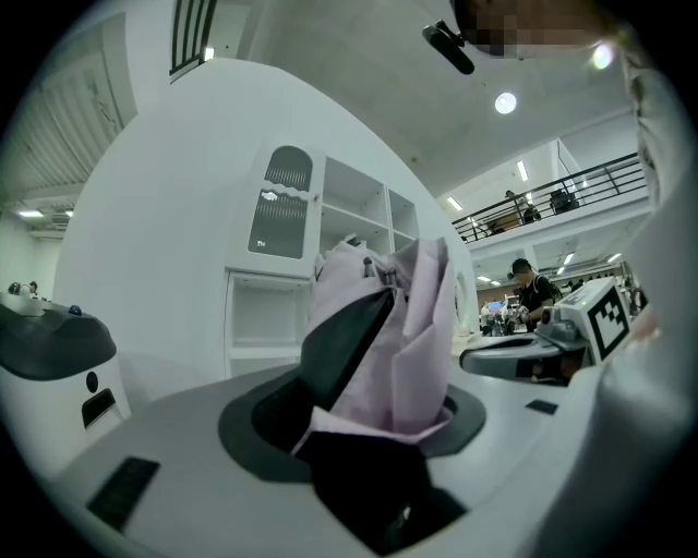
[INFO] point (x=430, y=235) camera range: 1.50 m
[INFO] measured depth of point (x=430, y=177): 3.95 m
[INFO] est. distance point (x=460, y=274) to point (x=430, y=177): 3.78 m
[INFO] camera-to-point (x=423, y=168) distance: 3.99 m
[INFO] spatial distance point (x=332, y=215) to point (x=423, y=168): 4.94 m
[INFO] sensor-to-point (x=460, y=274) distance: 1.69 m
